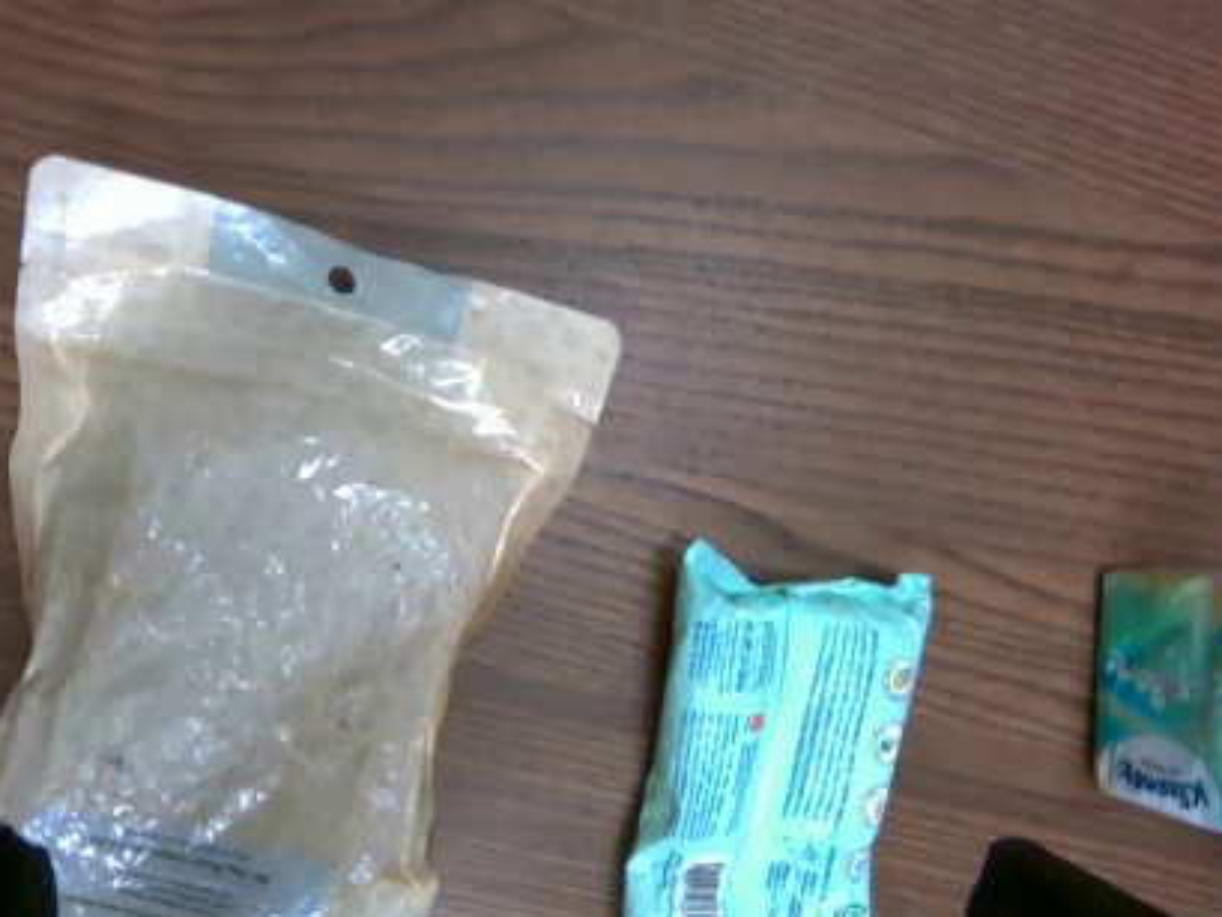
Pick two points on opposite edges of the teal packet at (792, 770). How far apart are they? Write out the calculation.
Real size ≈ 7.0 cm
Edges: (659, 746), (888, 788)
Size in the image = sqrt((888 - 659)^2 + (788 - 746)^2) = 233 px
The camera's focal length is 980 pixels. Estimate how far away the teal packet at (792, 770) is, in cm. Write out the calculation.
Depth = focal length * real size / size in the image = 980 * 7.0 / 233 = 29.4 cm
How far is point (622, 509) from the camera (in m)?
0.297
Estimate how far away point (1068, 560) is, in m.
0.319
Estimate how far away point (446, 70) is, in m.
0.280
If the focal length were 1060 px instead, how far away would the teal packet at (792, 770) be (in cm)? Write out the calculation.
Depth = focal length * real size / size in the image = 1060 * 7.0 / 233 = 31.8 cm
